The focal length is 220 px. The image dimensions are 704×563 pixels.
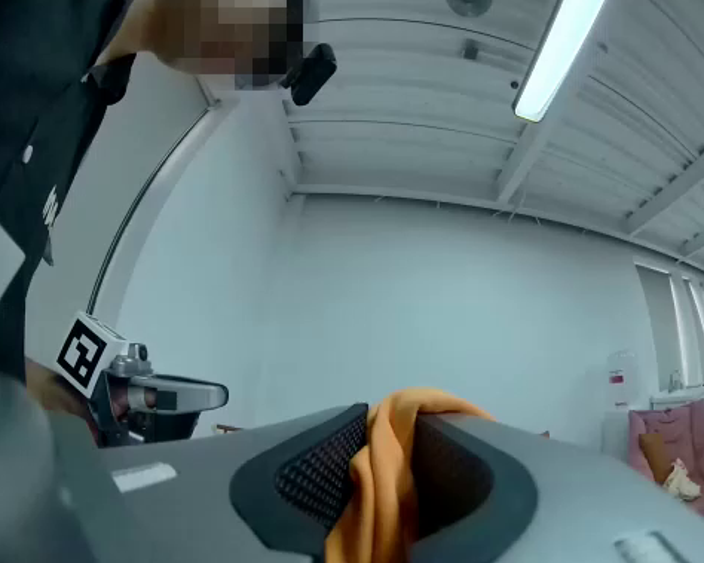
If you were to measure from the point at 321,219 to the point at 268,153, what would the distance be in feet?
2.340

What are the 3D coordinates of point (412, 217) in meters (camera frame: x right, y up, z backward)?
(0.533, 0.590, -1.965)

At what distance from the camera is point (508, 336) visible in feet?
4.682

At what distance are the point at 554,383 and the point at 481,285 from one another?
3.321 ft

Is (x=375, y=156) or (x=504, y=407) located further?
(x=375, y=156)

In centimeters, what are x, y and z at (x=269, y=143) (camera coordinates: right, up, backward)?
(-66.3, 106.3, -161.0)

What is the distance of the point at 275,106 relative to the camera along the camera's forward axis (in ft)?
4.611

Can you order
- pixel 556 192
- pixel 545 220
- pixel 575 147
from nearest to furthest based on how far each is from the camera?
pixel 575 147 → pixel 556 192 → pixel 545 220

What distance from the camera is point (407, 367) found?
1.450m

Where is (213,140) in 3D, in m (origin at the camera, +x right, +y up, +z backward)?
(-0.787, 0.775, -1.084)

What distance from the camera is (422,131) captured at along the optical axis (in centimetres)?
150.1

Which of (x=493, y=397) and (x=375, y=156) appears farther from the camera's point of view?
(x=375, y=156)

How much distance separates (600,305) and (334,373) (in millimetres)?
2549

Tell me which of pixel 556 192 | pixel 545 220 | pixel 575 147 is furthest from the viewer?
pixel 545 220

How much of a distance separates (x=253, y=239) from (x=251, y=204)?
0.257 metres

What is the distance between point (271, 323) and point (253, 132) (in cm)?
137.5

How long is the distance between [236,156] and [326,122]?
718 mm

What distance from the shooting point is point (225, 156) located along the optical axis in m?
1.215

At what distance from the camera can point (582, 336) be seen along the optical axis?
4.247ft

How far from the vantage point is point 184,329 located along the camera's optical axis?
41.91 inches

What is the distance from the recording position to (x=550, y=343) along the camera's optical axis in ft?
4.383

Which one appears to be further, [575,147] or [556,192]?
[556,192]

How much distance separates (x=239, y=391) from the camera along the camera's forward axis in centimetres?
147.8
